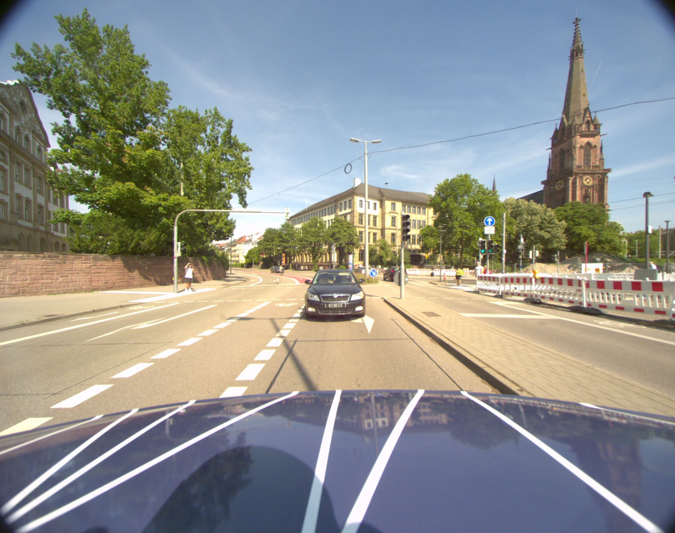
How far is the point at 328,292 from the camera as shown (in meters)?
6.81

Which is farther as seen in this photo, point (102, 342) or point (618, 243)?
point (618, 243)

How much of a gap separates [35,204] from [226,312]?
44.0 meters

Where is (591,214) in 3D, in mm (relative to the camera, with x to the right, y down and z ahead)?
(65617, -13323, 62381)

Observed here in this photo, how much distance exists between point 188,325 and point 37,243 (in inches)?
1727

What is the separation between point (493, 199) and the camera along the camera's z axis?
150ft

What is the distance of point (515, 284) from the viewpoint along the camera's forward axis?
36.6ft

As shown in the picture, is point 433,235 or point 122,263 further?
point 433,235

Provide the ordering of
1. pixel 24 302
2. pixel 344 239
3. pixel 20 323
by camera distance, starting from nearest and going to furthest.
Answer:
pixel 20 323
pixel 24 302
pixel 344 239

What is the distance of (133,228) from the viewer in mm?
16315

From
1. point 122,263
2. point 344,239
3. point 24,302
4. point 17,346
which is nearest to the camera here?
point 17,346

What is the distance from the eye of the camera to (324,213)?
239 ft

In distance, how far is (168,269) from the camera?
65.1ft

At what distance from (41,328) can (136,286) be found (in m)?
11.2

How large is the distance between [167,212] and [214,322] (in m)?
14.1

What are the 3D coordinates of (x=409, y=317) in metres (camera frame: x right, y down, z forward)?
(2.08, 1.48, 6.99)

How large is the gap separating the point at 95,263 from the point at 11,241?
2334cm

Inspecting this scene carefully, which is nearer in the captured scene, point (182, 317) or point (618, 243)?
point (182, 317)

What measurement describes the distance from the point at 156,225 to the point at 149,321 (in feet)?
43.7

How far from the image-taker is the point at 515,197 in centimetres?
5312

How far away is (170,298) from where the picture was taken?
1396cm

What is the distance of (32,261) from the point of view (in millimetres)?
12748

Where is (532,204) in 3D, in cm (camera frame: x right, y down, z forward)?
(4021, -1272, 4993)
